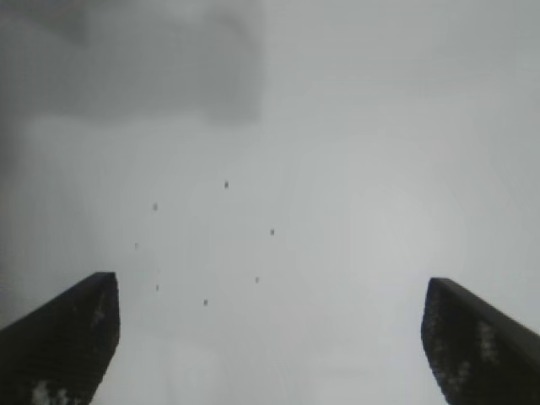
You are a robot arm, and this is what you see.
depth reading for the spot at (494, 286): 32 cm
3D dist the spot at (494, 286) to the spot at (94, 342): 30 cm
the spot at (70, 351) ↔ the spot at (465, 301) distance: 9 cm
